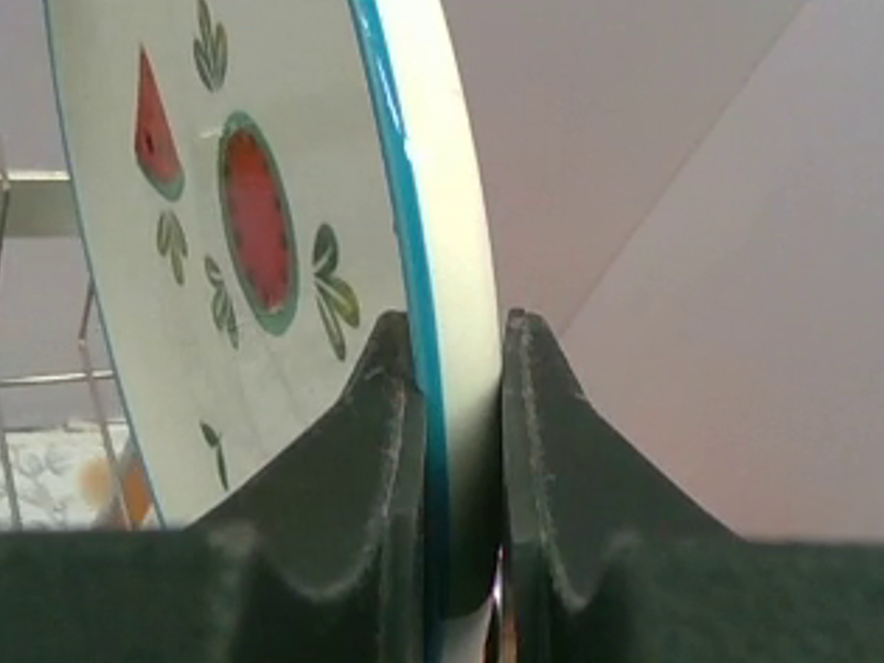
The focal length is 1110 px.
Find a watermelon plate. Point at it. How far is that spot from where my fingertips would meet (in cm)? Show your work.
Where the fingertips would meet: pixel (470, 337), depth ≈ 14.9 cm
Watermelon plate: pixel (256, 155), depth ≈ 19.8 cm
Forward = object depth - fingertip depth = 19.8 - 14.9 = 4.9 cm
Right of the fingertips ≈ -3.9 cm
Down from the fingertips ≈ -2.6 cm
Straight-line distance = sqrt(forward^2 + right^2 + down^2) = sqrt(4.9^2 + (-3.9)^2 + (-2.6)^2) = 6.8 cm
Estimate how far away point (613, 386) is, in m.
0.76
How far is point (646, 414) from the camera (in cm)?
72.6
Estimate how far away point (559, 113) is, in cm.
65.7
